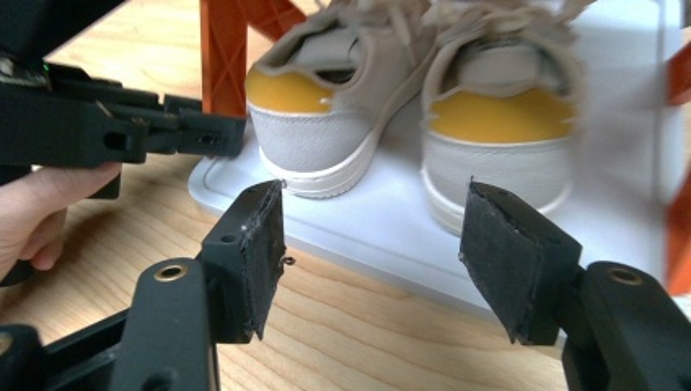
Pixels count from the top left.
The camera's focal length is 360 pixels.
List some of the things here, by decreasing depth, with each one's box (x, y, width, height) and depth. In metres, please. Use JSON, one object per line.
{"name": "white shoe rack", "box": [189, 0, 495, 314], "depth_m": 0.168}
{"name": "beige sneaker", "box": [246, 0, 191, 197], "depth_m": 0.152}
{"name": "beige sneaker", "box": [422, 0, 163, 235], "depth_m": 0.117}

